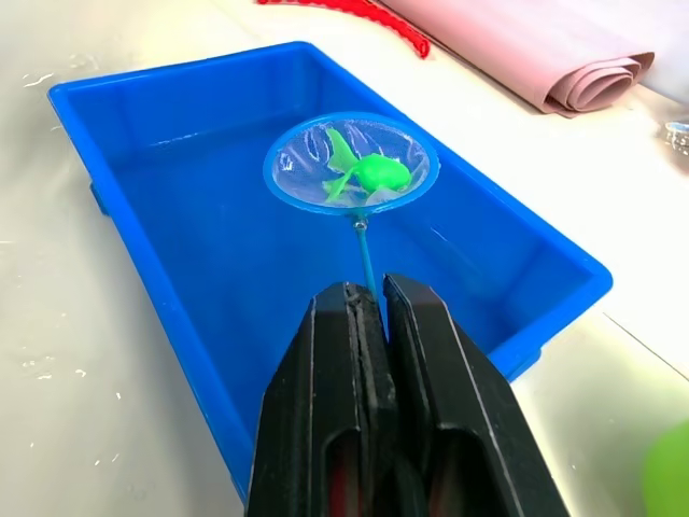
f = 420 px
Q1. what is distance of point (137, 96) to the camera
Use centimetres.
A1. 29.4 cm

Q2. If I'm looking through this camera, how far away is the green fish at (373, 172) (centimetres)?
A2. 18.5 cm

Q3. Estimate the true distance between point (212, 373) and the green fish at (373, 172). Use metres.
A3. 0.104 m

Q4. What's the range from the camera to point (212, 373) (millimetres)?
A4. 151 mm

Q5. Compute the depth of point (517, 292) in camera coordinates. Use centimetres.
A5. 25.9 cm

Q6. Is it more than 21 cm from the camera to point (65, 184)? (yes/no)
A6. Yes

